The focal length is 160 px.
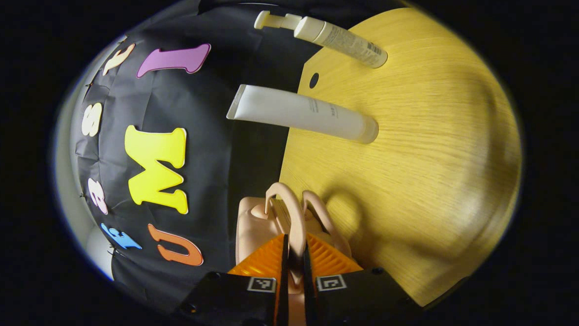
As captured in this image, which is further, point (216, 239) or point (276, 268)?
point (216, 239)

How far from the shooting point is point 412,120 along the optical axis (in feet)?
0.454

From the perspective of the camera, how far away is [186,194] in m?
0.484

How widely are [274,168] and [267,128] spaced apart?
159 millimetres

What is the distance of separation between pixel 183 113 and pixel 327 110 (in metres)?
0.495

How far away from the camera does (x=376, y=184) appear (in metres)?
0.182

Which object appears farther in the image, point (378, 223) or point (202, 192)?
point (202, 192)

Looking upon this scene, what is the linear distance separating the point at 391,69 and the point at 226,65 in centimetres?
49.7

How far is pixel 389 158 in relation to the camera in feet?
0.552

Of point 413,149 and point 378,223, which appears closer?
point 413,149

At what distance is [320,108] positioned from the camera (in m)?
0.154

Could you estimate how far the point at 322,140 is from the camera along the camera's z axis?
33.3 cm

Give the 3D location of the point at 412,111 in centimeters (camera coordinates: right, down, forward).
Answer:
(14.9, -7.4, 13.7)

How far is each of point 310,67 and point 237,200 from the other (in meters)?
0.592

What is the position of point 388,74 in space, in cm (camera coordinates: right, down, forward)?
(15.1, -15.8, 16.8)

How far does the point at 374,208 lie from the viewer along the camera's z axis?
0.174 meters

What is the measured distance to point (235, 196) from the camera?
0.526 meters
